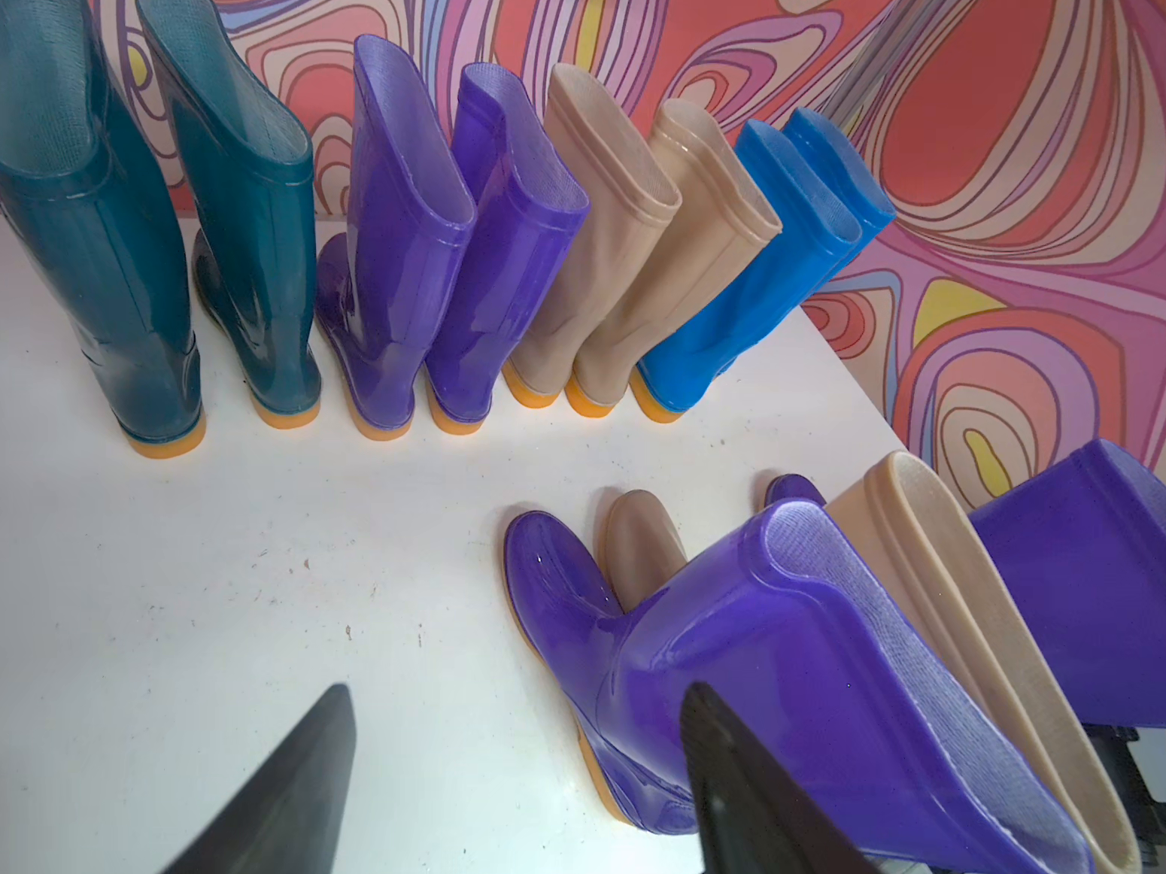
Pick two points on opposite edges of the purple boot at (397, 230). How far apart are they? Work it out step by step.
Physical size ≈ 27.4 cm
Edge pixels: (364, 434), (422, 83)
Apparent size = √((422 - 364)² + (434 - 83)²) = 356 px
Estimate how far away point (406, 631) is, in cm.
41.1
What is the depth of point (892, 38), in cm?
71.5
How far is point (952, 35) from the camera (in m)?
0.664
